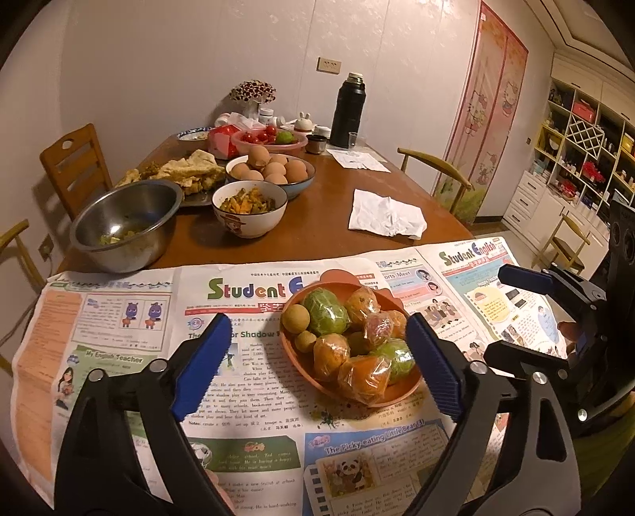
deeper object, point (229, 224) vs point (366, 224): point (366, 224)
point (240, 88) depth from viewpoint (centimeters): 78.0
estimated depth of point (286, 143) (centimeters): 58.5
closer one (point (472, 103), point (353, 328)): point (353, 328)
